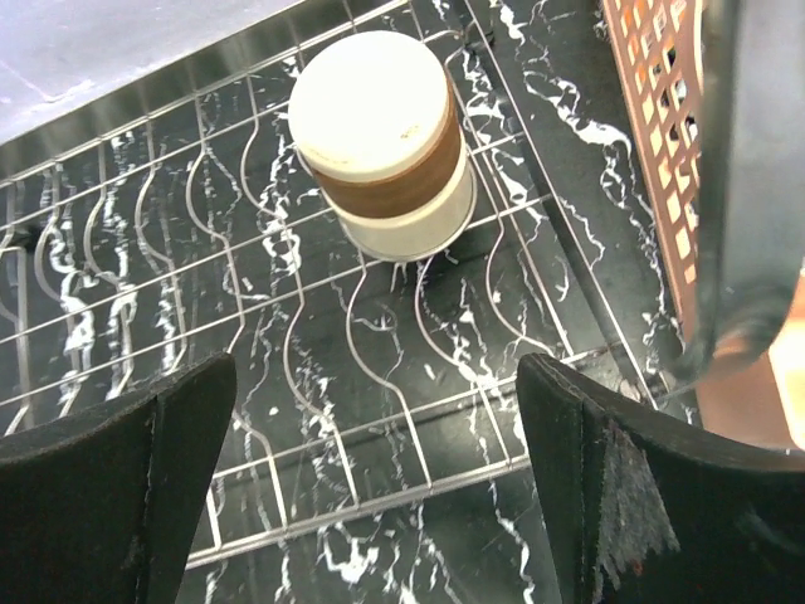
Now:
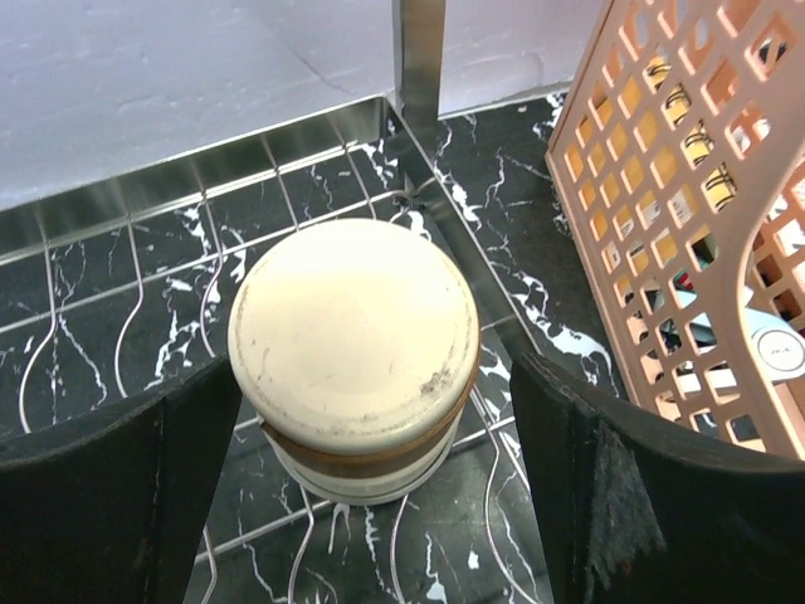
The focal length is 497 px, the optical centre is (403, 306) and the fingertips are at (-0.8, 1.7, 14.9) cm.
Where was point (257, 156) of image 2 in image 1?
[337, 11]
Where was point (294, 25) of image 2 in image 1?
out of view
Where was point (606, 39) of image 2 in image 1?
out of view
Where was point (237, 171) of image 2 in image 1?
[322, 25]
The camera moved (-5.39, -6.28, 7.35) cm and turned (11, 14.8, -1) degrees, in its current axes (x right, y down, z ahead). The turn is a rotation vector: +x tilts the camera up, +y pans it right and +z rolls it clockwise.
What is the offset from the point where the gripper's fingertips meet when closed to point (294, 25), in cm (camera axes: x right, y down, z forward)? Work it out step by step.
Same point in image 1: out of view, so can't triangulate
Depth: about 27.3 cm
Right of the camera: about -6.0 cm
Down from the camera: about -15.6 cm
From the fingertips = (right, down, depth) - fingertips = (-6.0, -15.6, 27.3) - (-0.8, 1.7, 14.9) = (-5.2, -17.3, 12.4) cm
Between the fingers? no
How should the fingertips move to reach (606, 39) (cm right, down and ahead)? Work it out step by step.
Same point in image 1: out of view, so can't triangulate
Depth: about 23.5 cm
Right of the camera: about 9.8 cm
Down from the camera: about -12.8 cm
From the fingertips = (right, down, depth) - fingertips = (9.8, -12.8, 23.5) - (-0.8, 1.7, 14.9) = (10.6, -14.5, 8.6) cm
Between the fingers? no
